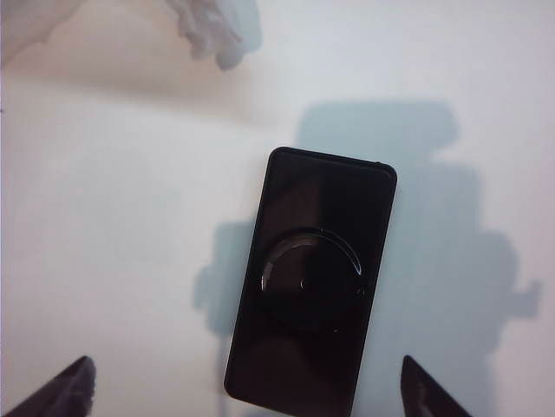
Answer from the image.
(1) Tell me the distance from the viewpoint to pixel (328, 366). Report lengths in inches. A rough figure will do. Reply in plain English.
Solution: The distance between the lens and pixel (328, 366) is 8 inches.
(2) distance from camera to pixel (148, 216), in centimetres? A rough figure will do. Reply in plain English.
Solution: Seen from the camera, pixel (148, 216) lies at a depth of 24 centimetres.
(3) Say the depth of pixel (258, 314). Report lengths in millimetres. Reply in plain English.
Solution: Seen from the camera, pixel (258, 314) lies at a depth of 216 millimetres.
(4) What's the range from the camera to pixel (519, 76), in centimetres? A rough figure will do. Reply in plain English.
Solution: From the lens, pixel (519, 76) is about 21 centimetres away.
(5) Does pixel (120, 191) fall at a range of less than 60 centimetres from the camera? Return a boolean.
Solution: True
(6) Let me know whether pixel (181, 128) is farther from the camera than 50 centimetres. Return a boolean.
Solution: False
